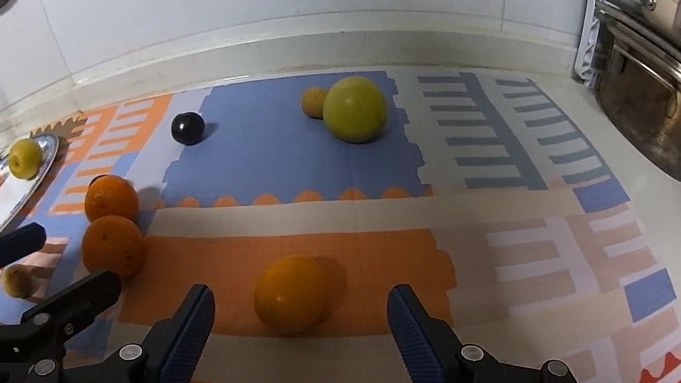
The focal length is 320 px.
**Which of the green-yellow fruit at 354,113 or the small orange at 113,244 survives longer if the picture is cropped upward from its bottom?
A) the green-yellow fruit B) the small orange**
A)

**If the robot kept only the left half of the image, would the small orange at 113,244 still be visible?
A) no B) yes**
B)

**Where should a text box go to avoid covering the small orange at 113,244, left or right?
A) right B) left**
A)

